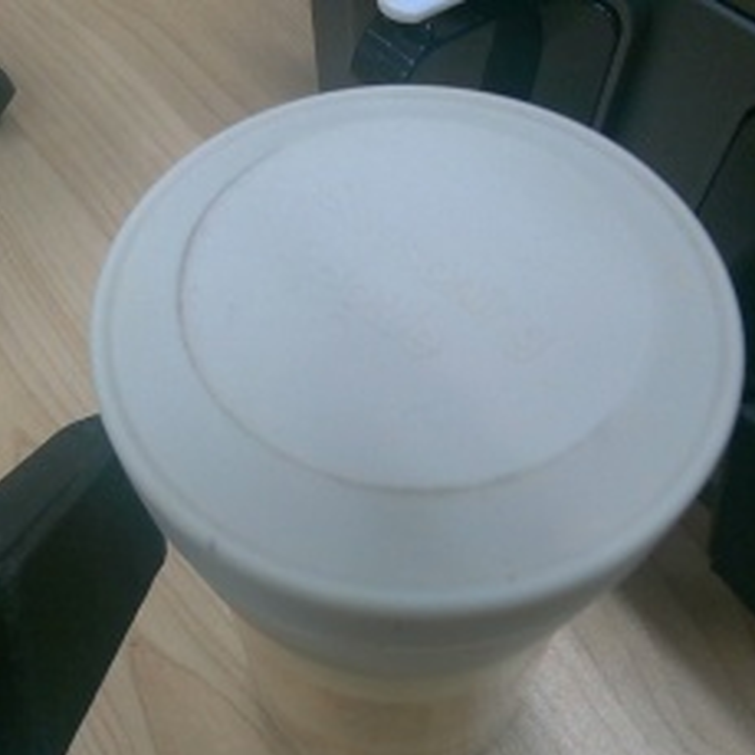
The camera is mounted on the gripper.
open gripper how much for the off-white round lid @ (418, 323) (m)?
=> 0.064
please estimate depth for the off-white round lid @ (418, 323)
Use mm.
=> 72
